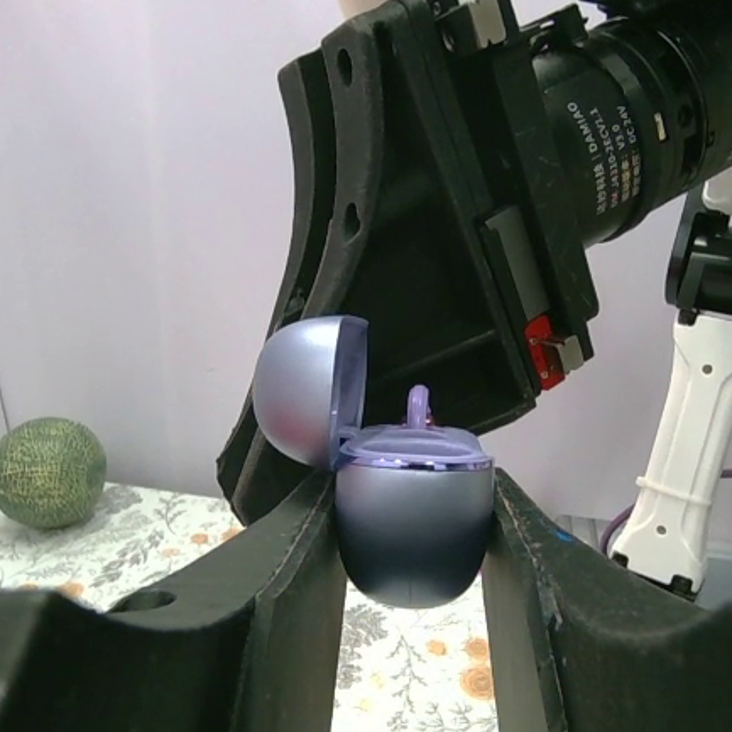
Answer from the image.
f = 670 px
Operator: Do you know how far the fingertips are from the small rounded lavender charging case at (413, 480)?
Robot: Close to 4.5 cm.
